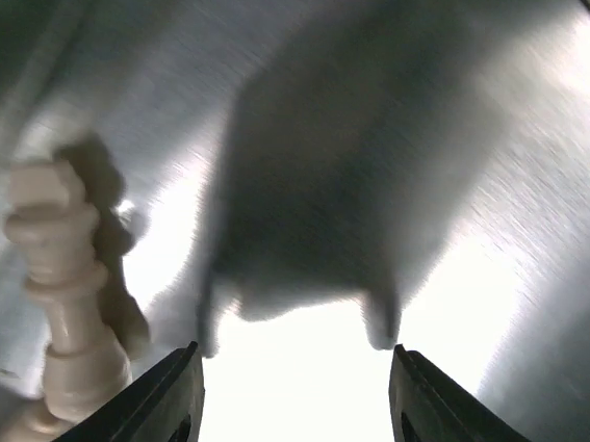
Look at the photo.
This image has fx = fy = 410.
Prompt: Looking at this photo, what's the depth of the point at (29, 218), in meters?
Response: 0.081 meters

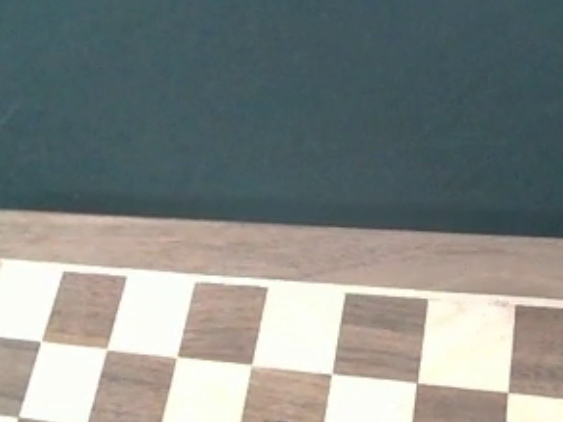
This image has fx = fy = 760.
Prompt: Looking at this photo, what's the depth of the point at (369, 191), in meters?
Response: 0.314 meters

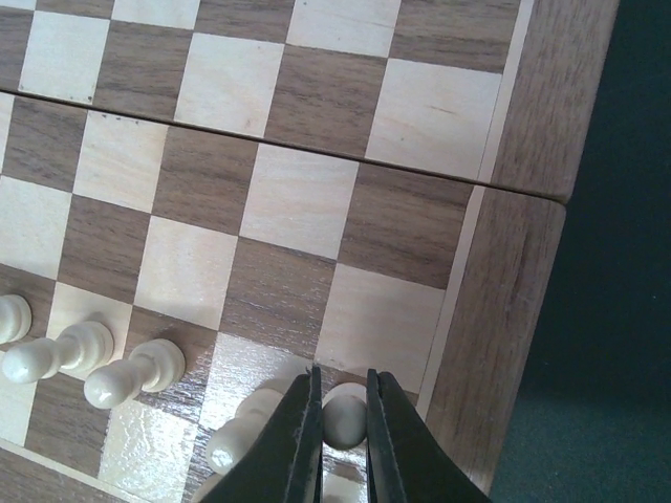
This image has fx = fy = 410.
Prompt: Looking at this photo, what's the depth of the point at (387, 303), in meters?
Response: 0.113 meters

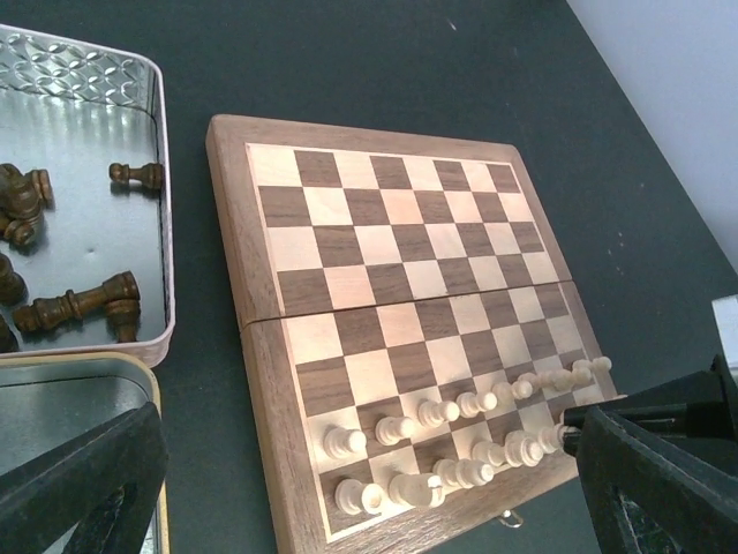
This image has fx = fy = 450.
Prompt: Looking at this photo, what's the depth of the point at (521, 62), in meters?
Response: 0.562 meters

